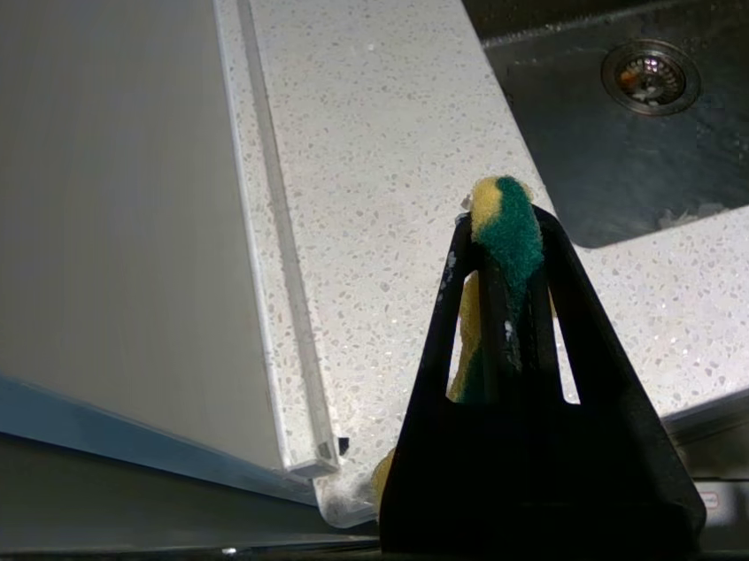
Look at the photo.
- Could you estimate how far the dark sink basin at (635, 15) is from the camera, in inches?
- The dark sink basin at (635, 15) sits about 28.8 in away.
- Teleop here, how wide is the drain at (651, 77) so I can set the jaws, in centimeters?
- I'd put it at 11.9 cm.
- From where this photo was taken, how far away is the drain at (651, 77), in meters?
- 0.698 m.
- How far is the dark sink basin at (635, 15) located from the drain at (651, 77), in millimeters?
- 97 mm or so.
